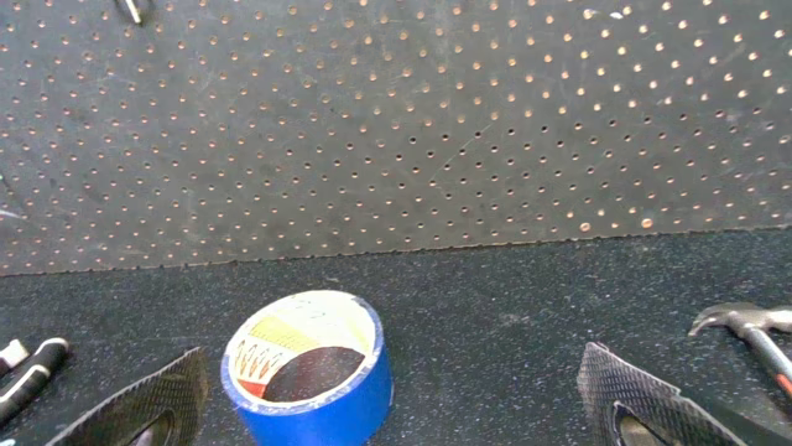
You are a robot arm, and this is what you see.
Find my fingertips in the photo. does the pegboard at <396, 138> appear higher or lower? In the photo, the pegboard at <396, 138> appears higher than the fingertips.
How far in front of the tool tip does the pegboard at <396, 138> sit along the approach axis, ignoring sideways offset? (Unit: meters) Close to 0.244 meters.
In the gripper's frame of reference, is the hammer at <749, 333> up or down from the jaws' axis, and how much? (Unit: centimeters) The up/down offset of the hammer at <749, 333> from the tool axis, in gripper coordinates, is 10.1 centimeters down.
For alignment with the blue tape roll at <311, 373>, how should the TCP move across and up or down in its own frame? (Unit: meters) The sideways and vertical offset from the gripper's axis to the blue tape roll at <311, 373> is 0.058 meters left and 0.141 meters down.
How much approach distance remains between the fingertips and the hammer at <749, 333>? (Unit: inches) I'd say 4.6 inches.
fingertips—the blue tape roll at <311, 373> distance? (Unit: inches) The blue tape roll at <311, 373> is 7.6 inches away.
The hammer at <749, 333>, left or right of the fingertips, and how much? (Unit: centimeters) About 21.5 centimeters right.
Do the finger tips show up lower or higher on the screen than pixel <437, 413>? In the photo, the finger tips appear higher than pixel <437, 413>.
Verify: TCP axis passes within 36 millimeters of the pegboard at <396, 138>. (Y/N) Y
